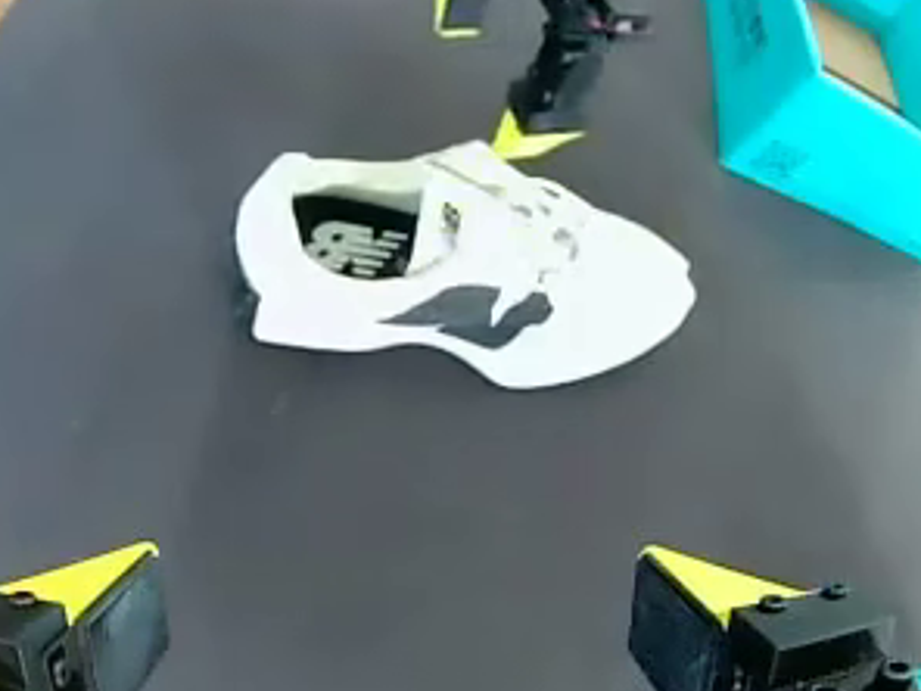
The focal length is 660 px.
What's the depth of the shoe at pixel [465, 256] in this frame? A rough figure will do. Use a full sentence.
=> Measured from the camera, the shoe at pixel [465, 256] is 0.33 metres away.
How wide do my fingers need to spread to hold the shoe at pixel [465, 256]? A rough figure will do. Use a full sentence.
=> The breadth of the shoe at pixel [465, 256] is about 0.12 metres.
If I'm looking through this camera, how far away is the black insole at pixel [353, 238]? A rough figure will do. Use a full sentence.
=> The picture puts the black insole at pixel [353, 238] at a depth of 0.38 metres.
